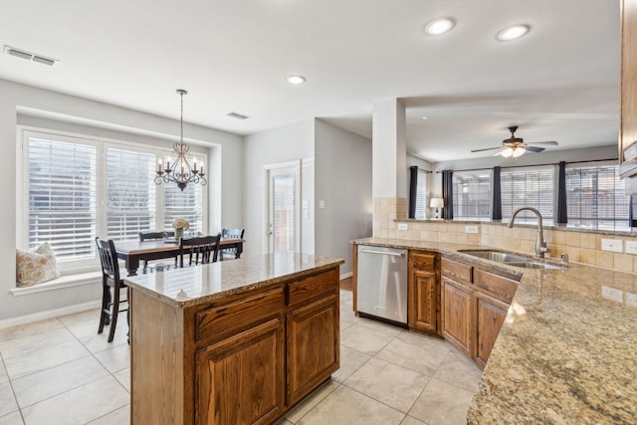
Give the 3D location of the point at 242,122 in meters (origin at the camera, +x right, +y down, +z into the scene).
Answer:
(-1.26, -1.48, 4.99)

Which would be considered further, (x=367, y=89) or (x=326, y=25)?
(x=367, y=89)

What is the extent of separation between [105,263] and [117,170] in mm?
2049

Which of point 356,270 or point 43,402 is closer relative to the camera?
point 43,402

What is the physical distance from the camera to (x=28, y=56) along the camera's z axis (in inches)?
110

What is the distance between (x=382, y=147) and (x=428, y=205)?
18.4ft

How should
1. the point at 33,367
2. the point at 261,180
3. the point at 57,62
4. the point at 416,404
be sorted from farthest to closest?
the point at 261,180, the point at 57,62, the point at 33,367, the point at 416,404

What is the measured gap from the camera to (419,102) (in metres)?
3.98

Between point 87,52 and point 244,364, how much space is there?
306 centimetres

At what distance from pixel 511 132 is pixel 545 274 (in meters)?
4.68

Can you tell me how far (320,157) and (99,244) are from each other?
3.15 meters

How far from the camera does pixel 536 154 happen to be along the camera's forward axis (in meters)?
7.41

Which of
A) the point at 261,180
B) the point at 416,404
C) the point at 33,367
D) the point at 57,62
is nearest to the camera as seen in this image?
the point at 416,404

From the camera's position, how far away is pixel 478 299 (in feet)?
7.80

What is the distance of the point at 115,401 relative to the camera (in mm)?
2039

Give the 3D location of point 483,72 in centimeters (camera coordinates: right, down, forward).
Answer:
(170, -145, 312)

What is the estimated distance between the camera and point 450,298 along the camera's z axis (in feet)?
9.01

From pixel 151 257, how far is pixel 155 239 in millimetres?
949

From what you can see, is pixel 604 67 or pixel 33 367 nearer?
pixel 33 367

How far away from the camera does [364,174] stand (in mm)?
5941

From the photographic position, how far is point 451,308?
2.73 m

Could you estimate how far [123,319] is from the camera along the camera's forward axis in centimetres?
347

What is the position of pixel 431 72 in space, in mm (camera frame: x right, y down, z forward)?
(1168, -1451, 3117)
